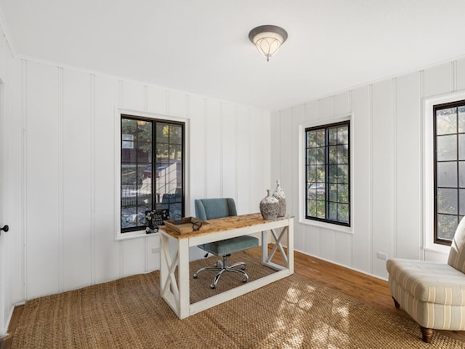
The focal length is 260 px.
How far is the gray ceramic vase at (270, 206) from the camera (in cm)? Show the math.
Opposite edges: (268, 189), (268, 220)
Physical span: about 38.1 cm
Span in the image = 220 - 189 = 31 px
Depth = focal length * physical span / span in the image = 260 * 38.1 / 31 = 319.5 cm
